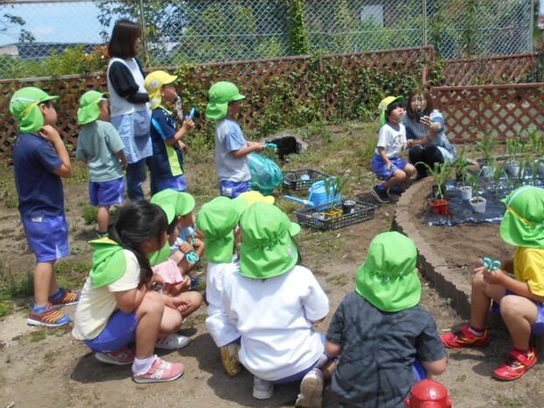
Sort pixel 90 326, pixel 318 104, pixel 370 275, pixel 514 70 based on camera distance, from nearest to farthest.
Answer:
1. pixel 370 275
2. pixel 90 326
3. pixel 318 104
4. pixel 514 70

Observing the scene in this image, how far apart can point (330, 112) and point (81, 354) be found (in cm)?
759

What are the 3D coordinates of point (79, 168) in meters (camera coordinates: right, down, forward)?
(-2.68, -0.49, 8.50)

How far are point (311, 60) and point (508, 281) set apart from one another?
7.79 metres

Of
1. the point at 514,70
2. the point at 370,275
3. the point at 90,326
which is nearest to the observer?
the point at 370,275

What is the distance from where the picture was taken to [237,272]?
123 inches

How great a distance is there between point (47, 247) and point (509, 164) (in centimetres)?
448

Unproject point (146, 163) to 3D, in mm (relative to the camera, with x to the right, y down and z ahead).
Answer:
(-1114, -357, 5411)

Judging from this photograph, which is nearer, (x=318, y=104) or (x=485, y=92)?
(x=485, y=92)

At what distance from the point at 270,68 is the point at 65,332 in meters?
6.75

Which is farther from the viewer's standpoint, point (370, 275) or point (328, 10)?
point (328, 10)

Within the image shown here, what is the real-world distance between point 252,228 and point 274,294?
360 millimetres

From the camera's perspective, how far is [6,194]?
763 centimetres

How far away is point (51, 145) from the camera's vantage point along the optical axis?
4221mm

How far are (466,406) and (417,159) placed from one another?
12.6 ft

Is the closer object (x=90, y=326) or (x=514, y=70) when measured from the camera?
(x=90, y=326)

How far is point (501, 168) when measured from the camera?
5.39 meters

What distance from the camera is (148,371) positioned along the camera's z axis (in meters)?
3.31

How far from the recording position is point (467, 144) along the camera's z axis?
28.5 feet

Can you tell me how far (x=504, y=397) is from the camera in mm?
2940

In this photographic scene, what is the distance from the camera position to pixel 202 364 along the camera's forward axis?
11.5 feet

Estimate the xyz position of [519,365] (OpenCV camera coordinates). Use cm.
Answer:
(125, 82, 309)

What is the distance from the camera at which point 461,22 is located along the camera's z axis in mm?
12341
